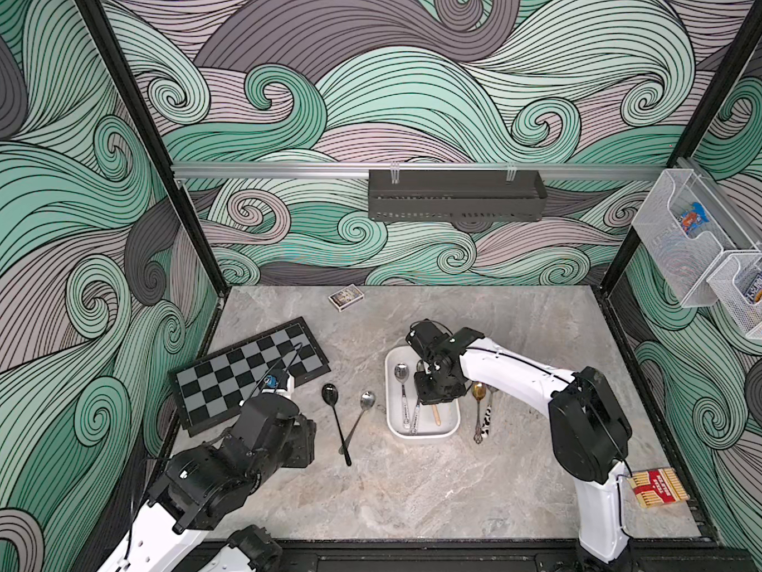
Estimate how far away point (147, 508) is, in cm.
43.8
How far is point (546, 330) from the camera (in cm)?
114.3
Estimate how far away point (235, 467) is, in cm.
49.2
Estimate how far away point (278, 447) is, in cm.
51.9
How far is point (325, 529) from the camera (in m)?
0.81
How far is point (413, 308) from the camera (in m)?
1.19
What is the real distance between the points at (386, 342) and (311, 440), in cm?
50.9
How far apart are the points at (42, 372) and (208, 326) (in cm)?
56.6
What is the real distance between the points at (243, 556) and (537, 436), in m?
0.65
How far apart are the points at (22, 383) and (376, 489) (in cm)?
63.4
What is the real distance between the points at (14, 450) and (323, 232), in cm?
78.3
